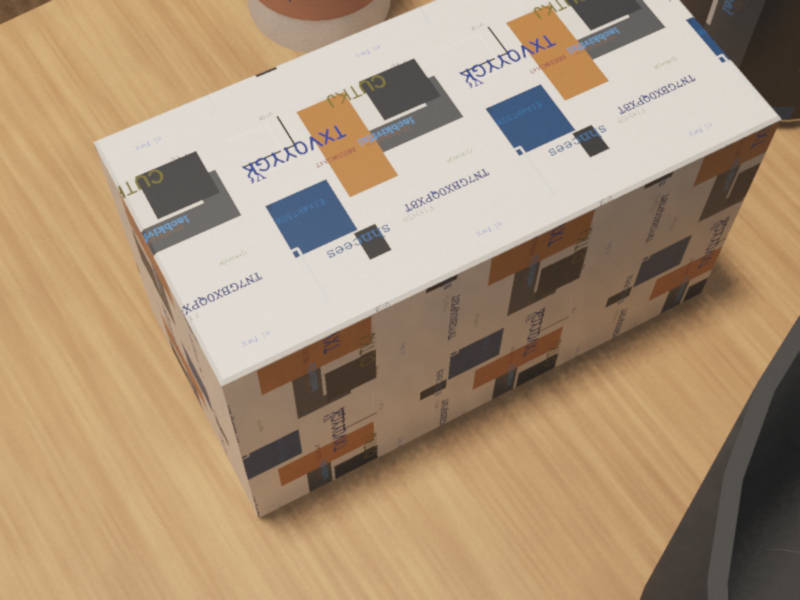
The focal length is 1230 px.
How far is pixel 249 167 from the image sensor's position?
0.262 m

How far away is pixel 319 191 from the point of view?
0.259 metres

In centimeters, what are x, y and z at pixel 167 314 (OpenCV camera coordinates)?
(-5.4, 0.3, 28.8)

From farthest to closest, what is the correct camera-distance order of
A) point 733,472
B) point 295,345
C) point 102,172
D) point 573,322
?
point 102,172
point 573,322
point 295,345
point 733,472

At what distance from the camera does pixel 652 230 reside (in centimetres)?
28.5

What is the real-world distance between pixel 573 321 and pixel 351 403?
64 millimetres

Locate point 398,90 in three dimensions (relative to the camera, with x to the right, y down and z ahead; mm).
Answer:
(0, -46, 272)

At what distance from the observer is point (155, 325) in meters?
0.334

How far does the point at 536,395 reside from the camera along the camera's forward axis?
0.325 m

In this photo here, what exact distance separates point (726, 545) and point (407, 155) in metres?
0.113

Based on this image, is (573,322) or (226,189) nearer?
(226,189)

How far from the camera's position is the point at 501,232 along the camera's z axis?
10.04 inches

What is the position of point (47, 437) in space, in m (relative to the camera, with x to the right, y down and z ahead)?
(-0.091, 0.035, 0.318)

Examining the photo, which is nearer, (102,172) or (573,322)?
(573,322)

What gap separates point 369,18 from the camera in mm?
376

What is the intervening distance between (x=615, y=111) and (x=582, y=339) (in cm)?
7.3

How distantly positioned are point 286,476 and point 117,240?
0.095m

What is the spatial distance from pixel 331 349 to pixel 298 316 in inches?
0.41

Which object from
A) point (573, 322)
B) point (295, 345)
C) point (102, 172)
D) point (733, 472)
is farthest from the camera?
point (102, 172)

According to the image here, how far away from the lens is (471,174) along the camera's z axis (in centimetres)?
26.2

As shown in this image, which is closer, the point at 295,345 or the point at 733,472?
the point at 733,472

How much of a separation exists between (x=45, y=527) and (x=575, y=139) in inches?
6.33

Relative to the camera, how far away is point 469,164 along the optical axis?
0.263 m
